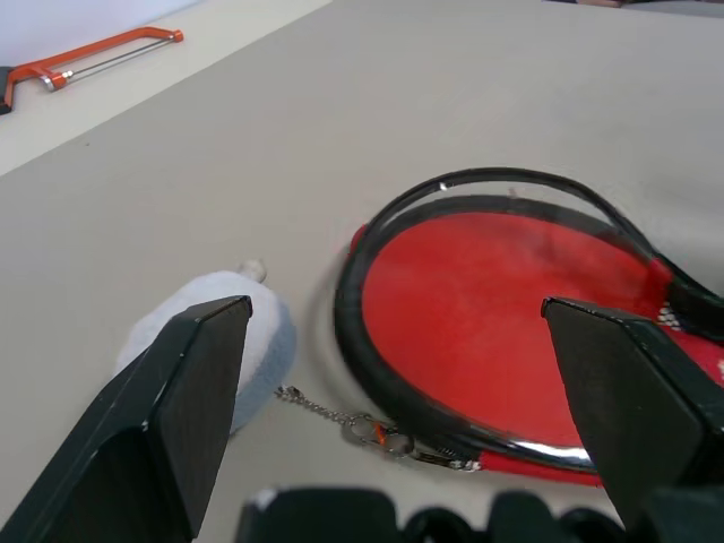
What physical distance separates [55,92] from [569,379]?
589 millimetres

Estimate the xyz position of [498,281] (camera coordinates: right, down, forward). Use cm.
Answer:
(7.1, 0.4, 23.4)

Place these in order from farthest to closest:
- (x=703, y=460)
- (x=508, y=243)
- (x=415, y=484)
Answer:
1. (x=508, y=243)
2. (x=415, y=484)
3. (x=703, y=460)

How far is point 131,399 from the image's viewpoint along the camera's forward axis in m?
0.061

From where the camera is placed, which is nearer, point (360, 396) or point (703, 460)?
point (703, 460)

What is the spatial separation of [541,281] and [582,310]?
0.505 feet

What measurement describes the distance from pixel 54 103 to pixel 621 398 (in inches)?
22.48

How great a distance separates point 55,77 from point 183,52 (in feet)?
0.460

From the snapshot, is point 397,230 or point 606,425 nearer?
point 606,425

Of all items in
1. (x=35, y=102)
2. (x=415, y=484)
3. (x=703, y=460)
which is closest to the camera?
(x=703, y=460)

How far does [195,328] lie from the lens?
0.075m

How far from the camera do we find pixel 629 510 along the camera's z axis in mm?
70

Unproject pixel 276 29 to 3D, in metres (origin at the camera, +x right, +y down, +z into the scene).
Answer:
(-0.110, -0.310, 0.560)

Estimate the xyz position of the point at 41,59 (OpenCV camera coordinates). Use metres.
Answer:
(-0.377, -0.252, 0.513)

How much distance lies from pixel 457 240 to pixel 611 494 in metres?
0.187

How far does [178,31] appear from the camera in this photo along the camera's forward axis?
1.800 feet

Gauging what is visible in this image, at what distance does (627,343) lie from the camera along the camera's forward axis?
72 mm

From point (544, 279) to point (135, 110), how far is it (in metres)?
0.406

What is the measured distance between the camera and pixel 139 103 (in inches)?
17.21

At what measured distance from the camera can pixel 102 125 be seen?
41.4 centimetres

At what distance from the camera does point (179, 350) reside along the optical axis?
6.9 centimetres

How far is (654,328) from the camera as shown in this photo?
7.4cm

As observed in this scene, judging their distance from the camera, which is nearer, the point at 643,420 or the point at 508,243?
the point at 643,420
